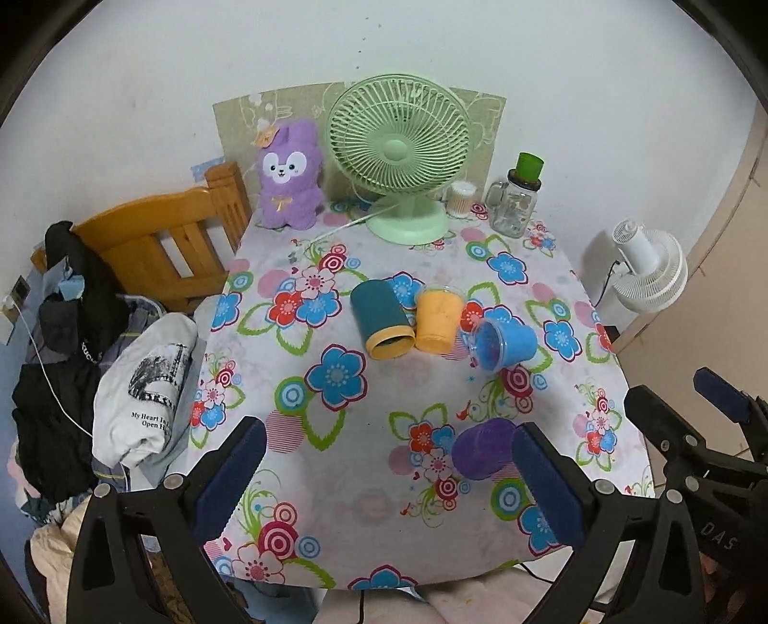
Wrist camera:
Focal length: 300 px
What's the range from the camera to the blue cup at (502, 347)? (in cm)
35.2 cm
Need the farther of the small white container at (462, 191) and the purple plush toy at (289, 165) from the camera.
the small white container
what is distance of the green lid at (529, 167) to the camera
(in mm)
456 mm
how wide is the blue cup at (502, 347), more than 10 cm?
no
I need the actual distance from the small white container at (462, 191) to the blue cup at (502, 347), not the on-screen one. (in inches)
15.2 in
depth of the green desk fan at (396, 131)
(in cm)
33.0 cm
